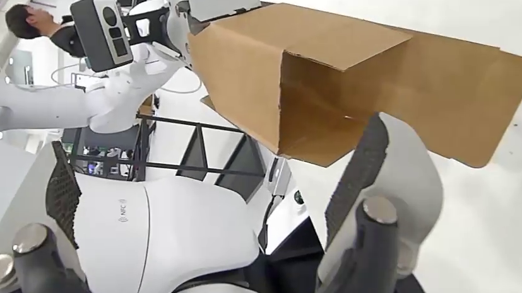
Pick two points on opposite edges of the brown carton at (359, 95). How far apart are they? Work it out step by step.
Real size: about 23.4 cm
Edges: (194, 62), (507, 126)
Size in the image = sqrt((507 - 194)^2 + (126 - 62)^2) = 319 px
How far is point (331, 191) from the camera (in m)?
0.398
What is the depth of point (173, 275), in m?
0.430
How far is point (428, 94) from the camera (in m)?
0.189
